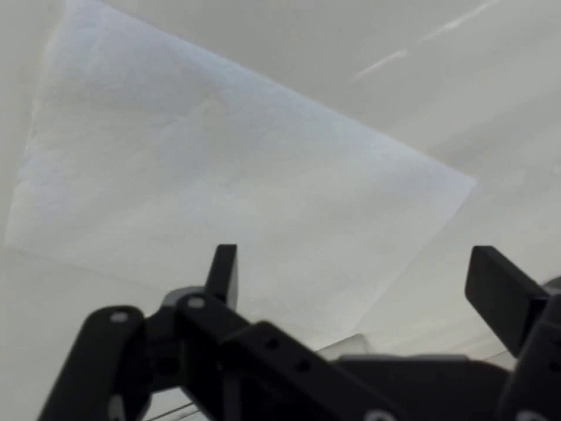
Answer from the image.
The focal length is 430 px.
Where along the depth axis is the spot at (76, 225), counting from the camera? The camera is 28.4 centimetres from the spot at (76, 225).
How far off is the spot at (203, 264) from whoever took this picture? About 31.7 centimetres.
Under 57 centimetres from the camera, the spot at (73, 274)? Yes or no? Yes
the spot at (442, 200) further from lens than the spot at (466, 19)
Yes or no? Yes
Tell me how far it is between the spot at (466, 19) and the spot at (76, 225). Around 27.0 centimetres.
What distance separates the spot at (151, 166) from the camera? Approximately 26.7 centimetres.
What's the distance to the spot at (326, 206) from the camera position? That's 30.2 centimetres.
